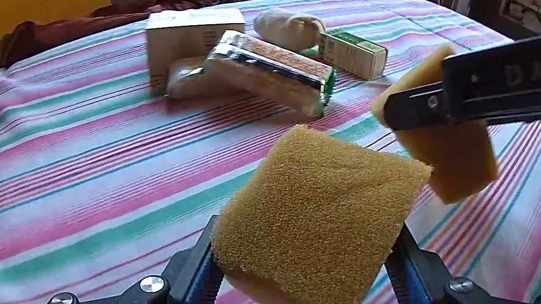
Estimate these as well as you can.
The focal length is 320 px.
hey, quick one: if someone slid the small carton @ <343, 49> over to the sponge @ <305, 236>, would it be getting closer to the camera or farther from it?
closer
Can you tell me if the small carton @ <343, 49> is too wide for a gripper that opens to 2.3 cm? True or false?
true
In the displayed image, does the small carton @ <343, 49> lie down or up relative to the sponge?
up
